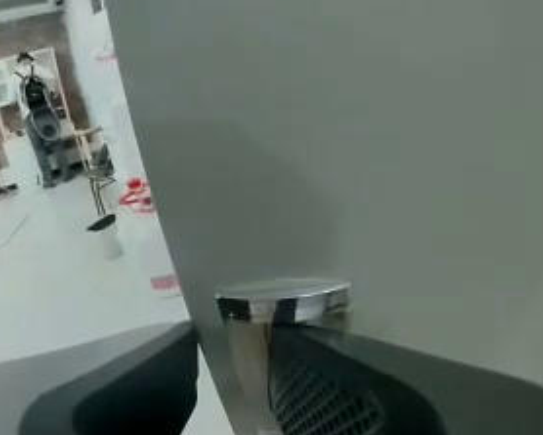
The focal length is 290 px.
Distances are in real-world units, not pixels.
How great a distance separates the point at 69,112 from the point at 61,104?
0.166 meters

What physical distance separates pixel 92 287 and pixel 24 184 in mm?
3220

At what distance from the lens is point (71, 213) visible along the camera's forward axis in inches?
91.97

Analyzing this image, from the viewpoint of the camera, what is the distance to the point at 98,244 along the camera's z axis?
1779 millimetres

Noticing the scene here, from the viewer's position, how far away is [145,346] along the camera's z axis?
0.279ft

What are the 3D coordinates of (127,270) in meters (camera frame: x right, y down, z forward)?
(-0.770, 0.301, 1.495)

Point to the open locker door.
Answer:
[401, 43]

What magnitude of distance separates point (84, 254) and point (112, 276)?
41.5 centimetres

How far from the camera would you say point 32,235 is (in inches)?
79.29

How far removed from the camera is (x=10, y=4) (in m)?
2.463

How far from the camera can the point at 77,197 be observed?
8.968ft

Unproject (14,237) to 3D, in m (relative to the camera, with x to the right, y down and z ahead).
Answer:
(-2.179, 0.232, 2.008)

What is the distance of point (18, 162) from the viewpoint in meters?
3.158

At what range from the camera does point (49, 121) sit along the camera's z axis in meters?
3.052
